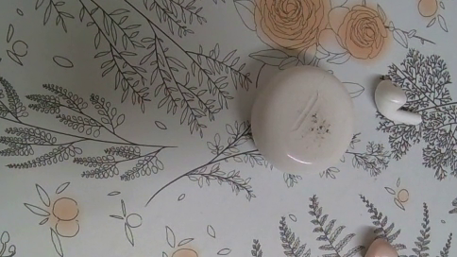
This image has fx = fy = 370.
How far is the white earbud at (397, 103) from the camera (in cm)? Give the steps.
Real size ≈ 1.4 cm
Edges: (385, 116), (405, 96)
Size in pixels = √((405 − 385)² + (116 − 96)²) = 28 px
Distance from the camera = focal length × real size / size in pixels = 370 × 1.4 / 28 = 18.5 cm
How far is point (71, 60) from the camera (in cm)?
15.2
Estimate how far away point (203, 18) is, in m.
0.164
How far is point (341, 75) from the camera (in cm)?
18.6
